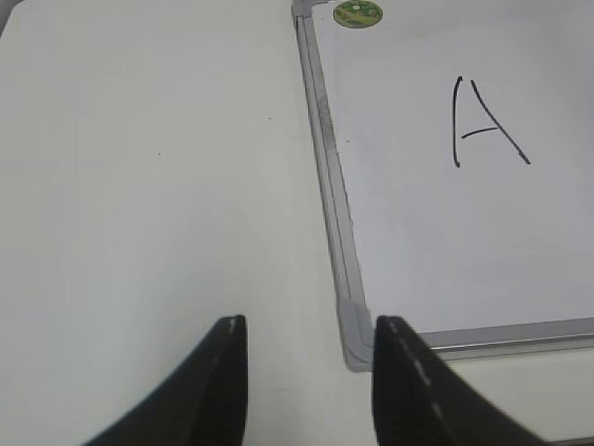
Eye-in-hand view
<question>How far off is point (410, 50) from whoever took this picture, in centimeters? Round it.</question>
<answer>55 cm</answer>
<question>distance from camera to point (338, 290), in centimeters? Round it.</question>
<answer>39 cm</answer>
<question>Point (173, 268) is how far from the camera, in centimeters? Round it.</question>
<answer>41 cm</answer>
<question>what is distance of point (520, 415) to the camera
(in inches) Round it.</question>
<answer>13 in</answer>
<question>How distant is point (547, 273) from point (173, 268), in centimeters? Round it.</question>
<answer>28 cm</answer>
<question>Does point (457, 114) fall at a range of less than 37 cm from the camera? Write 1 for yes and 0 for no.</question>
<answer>0</answer>
